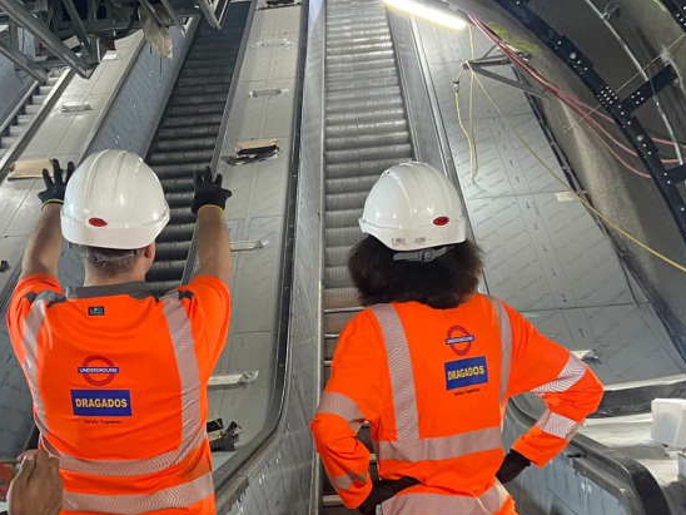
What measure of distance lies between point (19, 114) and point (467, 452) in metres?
9.34

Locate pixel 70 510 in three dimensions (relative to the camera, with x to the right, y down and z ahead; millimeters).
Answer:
(-771, 716, 2028)

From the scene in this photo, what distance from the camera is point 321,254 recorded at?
24.0 ft

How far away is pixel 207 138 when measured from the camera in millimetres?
10024

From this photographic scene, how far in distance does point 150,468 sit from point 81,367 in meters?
0.34

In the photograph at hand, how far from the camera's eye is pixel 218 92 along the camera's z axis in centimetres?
1140

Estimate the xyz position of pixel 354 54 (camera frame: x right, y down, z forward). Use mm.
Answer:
(181, -3286, 12030)

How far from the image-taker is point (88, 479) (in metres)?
2.02

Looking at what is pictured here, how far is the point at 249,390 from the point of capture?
5.20 meters

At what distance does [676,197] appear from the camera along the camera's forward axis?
4.69 metres

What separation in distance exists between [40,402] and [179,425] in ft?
1.31

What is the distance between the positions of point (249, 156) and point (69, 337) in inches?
256

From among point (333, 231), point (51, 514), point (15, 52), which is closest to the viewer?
point (51, 514)

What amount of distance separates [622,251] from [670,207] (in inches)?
61.6

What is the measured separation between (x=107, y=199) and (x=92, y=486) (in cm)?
83

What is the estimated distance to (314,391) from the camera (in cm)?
598

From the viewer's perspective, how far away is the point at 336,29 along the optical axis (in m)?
13.2

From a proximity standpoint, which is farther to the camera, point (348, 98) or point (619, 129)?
point (348, 98)

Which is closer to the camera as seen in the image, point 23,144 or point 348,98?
point 23,144

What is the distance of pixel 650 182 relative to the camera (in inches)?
205

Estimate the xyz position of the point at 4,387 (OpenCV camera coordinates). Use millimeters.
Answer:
(-2656, 1022, 5594)

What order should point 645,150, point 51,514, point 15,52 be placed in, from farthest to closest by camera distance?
point 15,52
point 645,150
point 51,514

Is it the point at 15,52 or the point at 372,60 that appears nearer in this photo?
the point at 15,52
